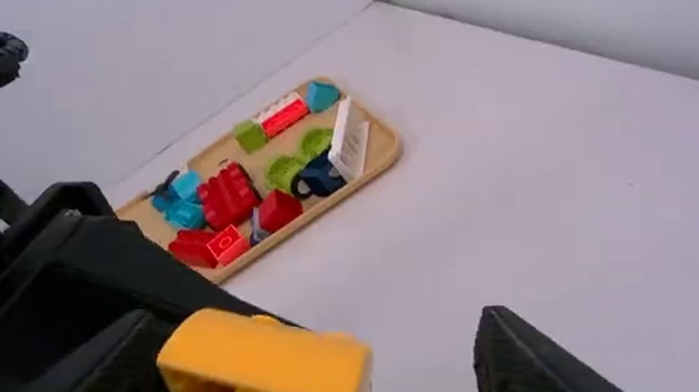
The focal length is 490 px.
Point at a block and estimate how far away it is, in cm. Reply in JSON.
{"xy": [248, 132], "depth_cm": 62.1}
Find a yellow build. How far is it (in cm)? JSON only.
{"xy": [262, 381], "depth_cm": 7.2}
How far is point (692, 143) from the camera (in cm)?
33.2
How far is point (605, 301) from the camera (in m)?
0.282
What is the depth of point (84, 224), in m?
0.130
